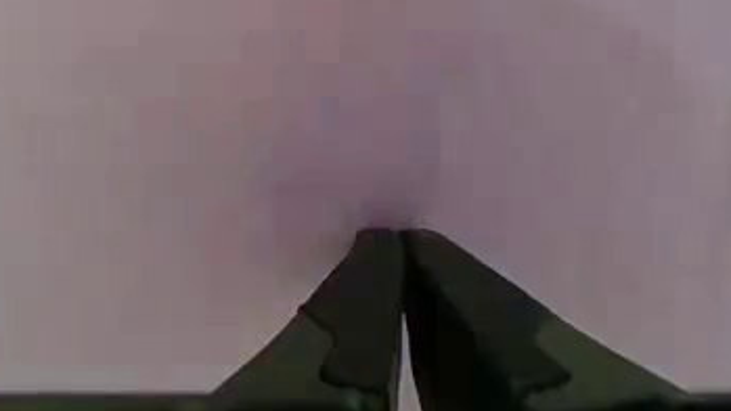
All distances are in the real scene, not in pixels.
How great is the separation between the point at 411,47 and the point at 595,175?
0.103ft

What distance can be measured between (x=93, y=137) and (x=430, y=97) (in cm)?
4.8

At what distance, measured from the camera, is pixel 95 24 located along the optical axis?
9.0 centimetres

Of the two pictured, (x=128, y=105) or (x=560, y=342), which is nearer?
(x=560, y=342)

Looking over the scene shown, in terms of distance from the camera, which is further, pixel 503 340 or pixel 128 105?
pixel 128 105

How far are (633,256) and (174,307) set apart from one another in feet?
0.22

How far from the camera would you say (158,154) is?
9.6 cm

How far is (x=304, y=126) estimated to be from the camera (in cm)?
9.4

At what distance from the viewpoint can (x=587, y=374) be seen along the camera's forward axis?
63 millimetres

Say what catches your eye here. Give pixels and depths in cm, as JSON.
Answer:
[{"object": "top purple sheet", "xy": [361, 160], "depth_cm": 9.5}]

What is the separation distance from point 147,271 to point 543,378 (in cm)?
6.3

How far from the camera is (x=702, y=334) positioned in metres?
0.10

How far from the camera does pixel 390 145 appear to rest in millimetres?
95

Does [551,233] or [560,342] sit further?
[551,233]

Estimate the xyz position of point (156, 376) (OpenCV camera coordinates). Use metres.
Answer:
(-0.033, 0.027, 0.108)

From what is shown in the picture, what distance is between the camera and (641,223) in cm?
9.8

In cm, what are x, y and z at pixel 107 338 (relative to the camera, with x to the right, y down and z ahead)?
(-4.0, 2.1, 10.6)

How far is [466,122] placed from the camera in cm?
9.3
